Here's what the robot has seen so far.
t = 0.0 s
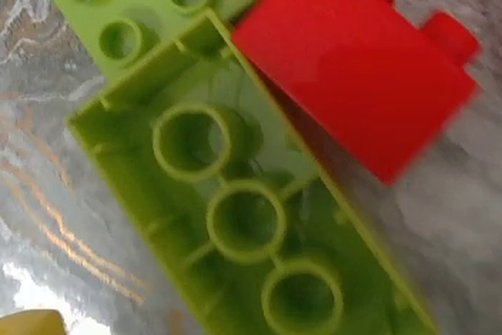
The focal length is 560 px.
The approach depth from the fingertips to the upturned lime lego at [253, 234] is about 1.0 centimetres.
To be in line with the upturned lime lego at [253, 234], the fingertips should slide 0.6 centimetres left.
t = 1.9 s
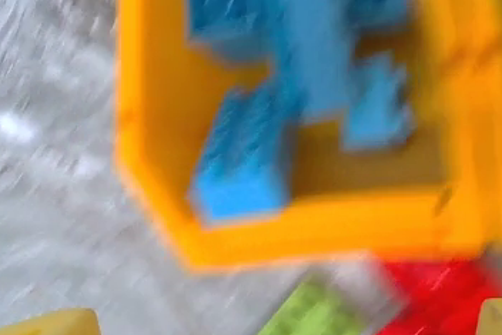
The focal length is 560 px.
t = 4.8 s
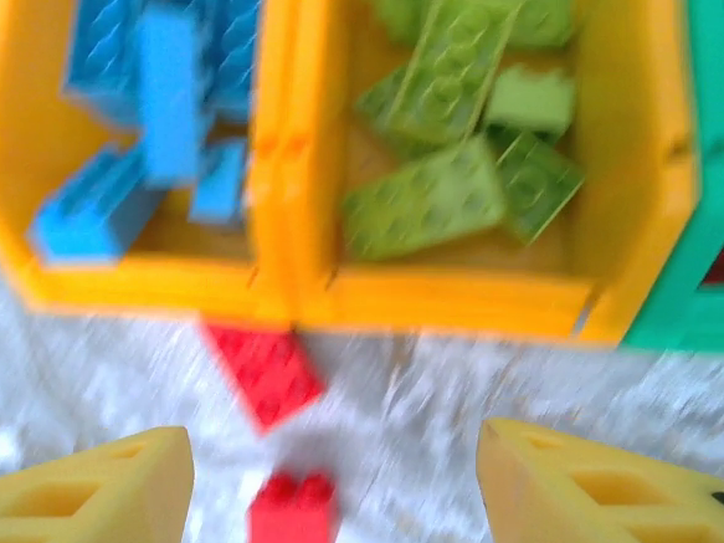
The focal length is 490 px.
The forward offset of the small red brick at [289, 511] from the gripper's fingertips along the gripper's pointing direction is 5.6 centimetres.
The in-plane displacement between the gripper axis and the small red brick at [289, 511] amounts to 1.5 centimetres left and 9.2 centimetres down.
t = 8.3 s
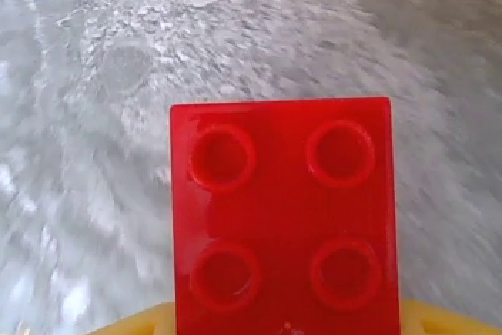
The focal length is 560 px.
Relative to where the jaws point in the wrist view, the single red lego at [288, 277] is 2.1 centimetres up.
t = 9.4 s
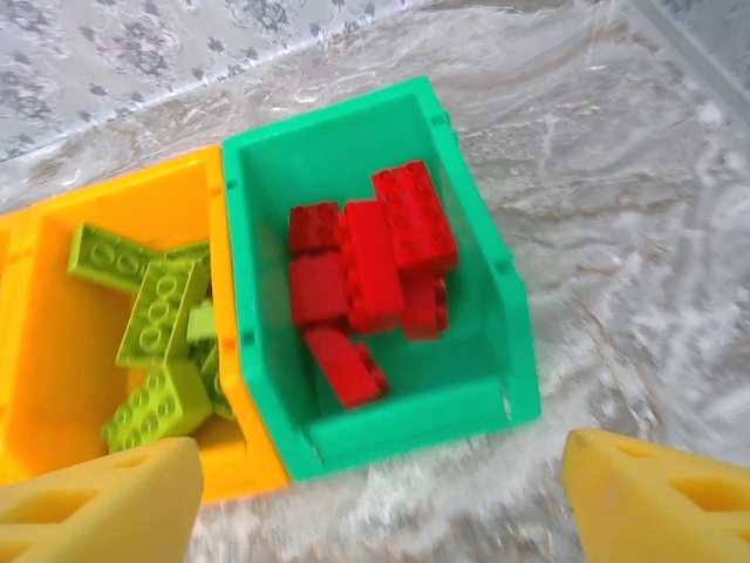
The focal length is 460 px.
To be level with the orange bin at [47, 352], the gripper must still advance 12.6 centimetres.
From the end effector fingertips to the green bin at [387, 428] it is 11.7 centimetres.
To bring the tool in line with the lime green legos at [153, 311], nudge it left.
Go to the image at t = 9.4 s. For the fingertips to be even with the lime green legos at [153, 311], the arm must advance 16.1 centimetres.
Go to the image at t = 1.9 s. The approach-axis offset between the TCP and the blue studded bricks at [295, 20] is 12.6 centimetres.
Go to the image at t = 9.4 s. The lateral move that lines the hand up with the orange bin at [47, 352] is 17.0 centimetres left.
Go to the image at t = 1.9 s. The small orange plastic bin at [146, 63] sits 13.3 centimetres from the gripper's fingertips.
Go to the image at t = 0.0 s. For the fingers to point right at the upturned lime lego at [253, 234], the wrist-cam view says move up.
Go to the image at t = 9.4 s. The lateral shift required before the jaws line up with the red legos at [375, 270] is 0.1 centimetres left.
